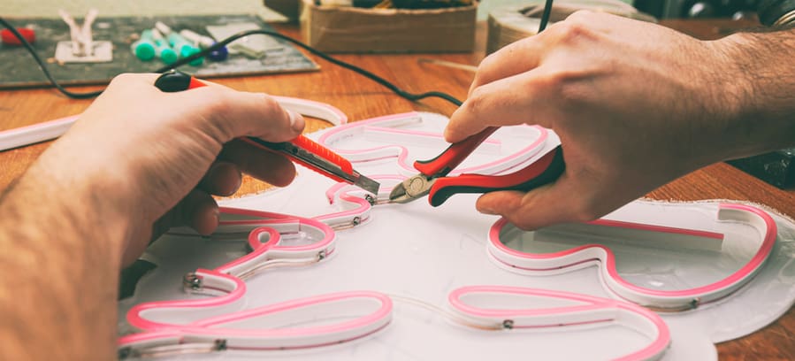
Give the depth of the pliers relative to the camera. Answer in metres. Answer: Around 0.598 m.
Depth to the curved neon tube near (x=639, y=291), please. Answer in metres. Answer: I'd say 0.518 m.
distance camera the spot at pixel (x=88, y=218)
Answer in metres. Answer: That's 0.439 m.
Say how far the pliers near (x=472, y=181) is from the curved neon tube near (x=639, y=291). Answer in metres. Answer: Just about 0.144 m.
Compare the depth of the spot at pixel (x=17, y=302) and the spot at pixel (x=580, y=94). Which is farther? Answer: The spot at pixel (x=580, y=94) lies farther out.
